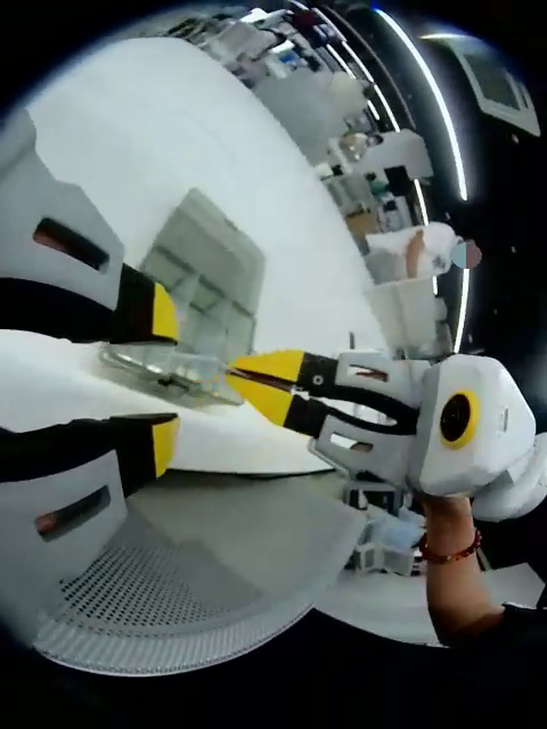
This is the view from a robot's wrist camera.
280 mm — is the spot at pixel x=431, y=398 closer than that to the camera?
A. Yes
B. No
A
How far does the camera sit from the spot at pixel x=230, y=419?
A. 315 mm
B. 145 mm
A
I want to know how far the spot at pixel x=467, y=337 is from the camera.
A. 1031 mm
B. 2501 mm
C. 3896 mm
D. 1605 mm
C
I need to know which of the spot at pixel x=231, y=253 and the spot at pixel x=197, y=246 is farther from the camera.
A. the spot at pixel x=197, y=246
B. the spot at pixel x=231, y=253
B
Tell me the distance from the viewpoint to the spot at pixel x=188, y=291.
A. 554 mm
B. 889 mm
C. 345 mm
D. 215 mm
D
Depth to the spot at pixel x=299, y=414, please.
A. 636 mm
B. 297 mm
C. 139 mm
C
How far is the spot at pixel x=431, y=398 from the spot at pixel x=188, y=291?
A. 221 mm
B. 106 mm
A
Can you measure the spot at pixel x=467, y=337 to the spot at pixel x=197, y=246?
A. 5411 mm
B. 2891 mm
A
